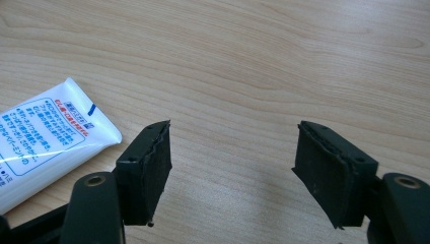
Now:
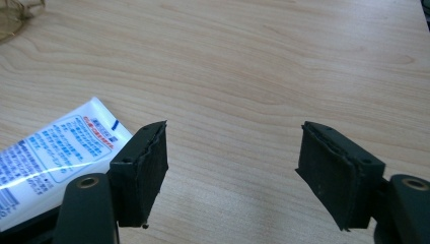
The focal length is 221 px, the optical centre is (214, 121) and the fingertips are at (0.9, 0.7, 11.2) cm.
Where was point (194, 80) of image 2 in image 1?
[183, 62]
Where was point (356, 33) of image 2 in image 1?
[362, 13]
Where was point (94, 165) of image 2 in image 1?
[64, 154]
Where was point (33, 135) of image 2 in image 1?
out of view
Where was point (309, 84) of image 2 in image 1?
[310, 68]
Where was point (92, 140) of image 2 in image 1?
[64, 127]
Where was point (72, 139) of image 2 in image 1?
[39, 125]
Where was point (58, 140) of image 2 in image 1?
[21, 126]
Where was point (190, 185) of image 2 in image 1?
[175, 178]
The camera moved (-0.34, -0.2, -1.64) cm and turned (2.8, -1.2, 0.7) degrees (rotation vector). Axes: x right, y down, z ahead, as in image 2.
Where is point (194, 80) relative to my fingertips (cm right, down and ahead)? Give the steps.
In image 1: (183, 62)
Lens distortion: small
Without the rotation = (183, 62) rotated by (-2.8, 1.2, -0.7) degrees = (187, 74)
Shift in x = 187 - 194 = -7 px, too small to triangulate
Depth ≈ 18.3 cm
Right of the camera = (x - centre x) × depth / focal length = (194 - 214) × 18.3 / 221 = -1.7 cm
Down from the camera = (y - centre y) × depth / focal length = (80 - 121) × 18.3 / 221 = -3.4 cm
From the fingertips = (right, down, depth) - fingertips = (-1.7, -3.4, 18.3) - (0.9, 0.7, 11.2) = (-2.6, -4.1, 7.1) cm
Is that point where the fingertips would close? no
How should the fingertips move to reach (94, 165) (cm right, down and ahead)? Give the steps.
In image 1: (64, 154)
Lens distortion: small
Without the rotation = (64, 154) rotated by (-2.8, 1.2, -0.7) degrees = (70, 166)
Shift in x = 70 - 94 = -24 px
Pixels from centre = 70 - 214 = -144 px
Depth = (focal length × move right - pixels from centre × move ahead) / shift = (221 × (-0.34) - (-144) × (-1.64)) / (-24) = (-75.14 - 236.16) / (-24) = -311.3 / (-24) = 13.0 cm
Right of the camera = (x - centre x) × depth / focal length = (94 - 214) × 13.0 / 221 = -7.1 cm
Down from the camera = (y - centre y) × depth / focal length = (165 - 121) × 13.0 / 221 = 2.6 cm
From the fingertips = (right, down, depth) - fingertips = (-7.1, 2.6, 13.0) - (0.9, 0.7, 11.2) = (-8.0, 1.9, 1.8) cm
Is that point where the fingertips would close? no
